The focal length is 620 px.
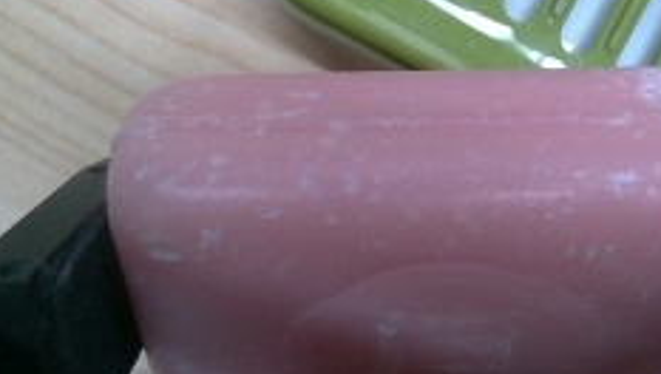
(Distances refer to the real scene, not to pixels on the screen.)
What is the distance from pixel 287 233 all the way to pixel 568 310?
3.2 centimetres

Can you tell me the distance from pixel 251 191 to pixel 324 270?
0.011 meters

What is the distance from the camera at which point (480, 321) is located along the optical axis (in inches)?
2.65

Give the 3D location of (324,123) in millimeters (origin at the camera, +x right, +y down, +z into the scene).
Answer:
(0, -7, 65)

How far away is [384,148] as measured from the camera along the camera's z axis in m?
0.062

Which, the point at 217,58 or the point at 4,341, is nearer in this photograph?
the point at 4,341

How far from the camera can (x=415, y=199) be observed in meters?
0.061

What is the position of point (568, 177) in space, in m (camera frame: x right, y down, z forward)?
(0.024, -0.001, 0.060)

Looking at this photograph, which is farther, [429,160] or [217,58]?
[217,58]

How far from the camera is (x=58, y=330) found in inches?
2.53

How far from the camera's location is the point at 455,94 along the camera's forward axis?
68 mm

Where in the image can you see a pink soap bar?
(438, 259)

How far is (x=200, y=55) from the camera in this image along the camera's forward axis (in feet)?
0.524

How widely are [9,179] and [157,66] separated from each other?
48 mm

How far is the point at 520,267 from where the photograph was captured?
0.207 ft

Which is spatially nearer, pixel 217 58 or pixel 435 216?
pixel 435 216

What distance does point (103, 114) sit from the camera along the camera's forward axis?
16.3cm
